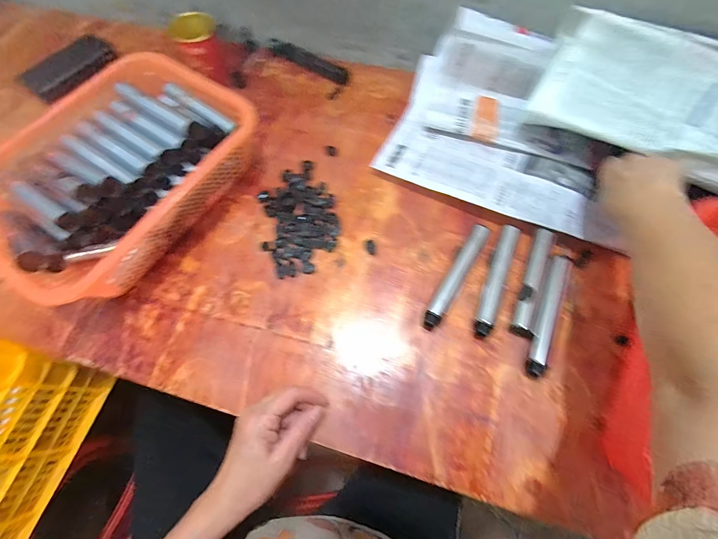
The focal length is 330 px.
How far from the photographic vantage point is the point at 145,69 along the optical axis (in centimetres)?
47.8

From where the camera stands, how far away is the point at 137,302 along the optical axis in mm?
432

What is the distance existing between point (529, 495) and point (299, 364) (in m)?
0.280

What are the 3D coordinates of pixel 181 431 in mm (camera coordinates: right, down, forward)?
(-480, 436, 884)

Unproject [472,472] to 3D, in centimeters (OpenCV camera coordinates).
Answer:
(12.0, 21.6, 34.8)

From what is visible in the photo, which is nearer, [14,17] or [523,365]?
[523,365]

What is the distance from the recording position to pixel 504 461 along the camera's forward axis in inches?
13.79

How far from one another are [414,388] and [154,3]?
0.797 meters

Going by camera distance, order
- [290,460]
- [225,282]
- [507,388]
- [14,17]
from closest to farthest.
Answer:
[290,460]
[507,388]
[225,282]
[14,17]

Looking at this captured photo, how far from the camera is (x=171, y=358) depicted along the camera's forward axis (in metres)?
0.404

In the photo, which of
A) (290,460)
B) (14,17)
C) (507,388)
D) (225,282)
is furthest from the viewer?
(14,17)

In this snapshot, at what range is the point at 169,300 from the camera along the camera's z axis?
0.434 metres

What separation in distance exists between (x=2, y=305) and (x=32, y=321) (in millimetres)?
57

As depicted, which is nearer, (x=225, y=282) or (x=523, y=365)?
(x=523, y=365)

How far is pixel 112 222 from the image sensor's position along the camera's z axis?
43.0cm

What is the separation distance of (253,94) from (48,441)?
0.657 m

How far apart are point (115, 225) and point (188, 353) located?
0.199m

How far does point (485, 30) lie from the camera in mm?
467

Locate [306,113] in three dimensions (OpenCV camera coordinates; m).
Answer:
(-0.088, -0.260, 0.548)

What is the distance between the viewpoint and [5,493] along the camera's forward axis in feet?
1.546

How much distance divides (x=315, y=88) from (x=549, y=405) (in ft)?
1.916

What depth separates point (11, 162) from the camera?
43.6 centimetres
